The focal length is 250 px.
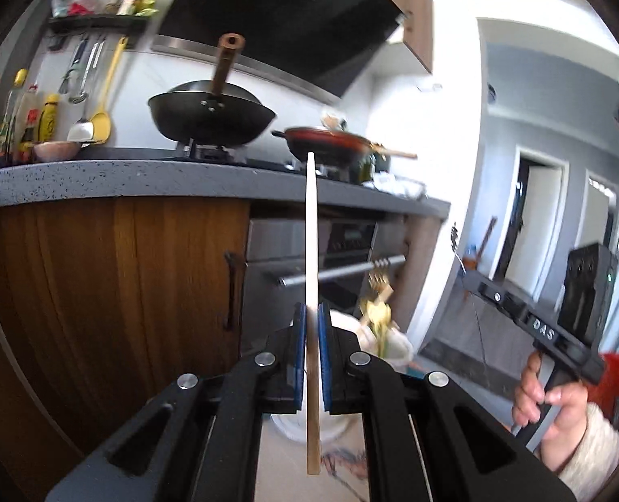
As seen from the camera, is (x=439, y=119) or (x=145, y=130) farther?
(x=439, y=119)

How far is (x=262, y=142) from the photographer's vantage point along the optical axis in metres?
0.94

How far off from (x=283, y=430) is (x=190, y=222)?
30.1 cm

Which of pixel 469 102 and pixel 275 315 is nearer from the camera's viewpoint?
pixel 275 315

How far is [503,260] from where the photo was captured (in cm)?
304.3

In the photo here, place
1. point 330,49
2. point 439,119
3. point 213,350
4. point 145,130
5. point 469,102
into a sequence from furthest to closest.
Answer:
point 439,119 > point 469,102 > point 330,49 > point 145,130 > point 213,350

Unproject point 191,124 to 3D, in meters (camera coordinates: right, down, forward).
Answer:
(-0.262, -0.282, 0.457)

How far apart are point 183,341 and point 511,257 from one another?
439.0 cm

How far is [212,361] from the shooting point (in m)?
0.43

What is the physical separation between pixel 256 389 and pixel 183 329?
37.4 centimetres

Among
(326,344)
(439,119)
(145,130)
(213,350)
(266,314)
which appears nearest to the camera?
(326,344)

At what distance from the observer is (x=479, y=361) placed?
1201 mm

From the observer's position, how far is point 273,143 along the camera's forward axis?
3.192 ft

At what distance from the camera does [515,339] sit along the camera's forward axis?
1.48 metres

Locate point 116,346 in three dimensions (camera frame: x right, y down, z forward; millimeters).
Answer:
(-307, 152, 287)

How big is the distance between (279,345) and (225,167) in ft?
0.94

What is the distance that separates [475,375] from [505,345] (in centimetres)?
65.6

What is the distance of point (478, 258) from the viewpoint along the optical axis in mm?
2038

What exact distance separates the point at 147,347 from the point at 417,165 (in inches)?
51.63

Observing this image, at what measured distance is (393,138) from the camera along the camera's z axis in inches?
48.23

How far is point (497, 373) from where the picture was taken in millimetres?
1086

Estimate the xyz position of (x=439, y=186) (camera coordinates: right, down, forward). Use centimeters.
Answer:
(63.9, -31.7, 107.8)

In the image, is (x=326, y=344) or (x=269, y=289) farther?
(x=269, y=289)
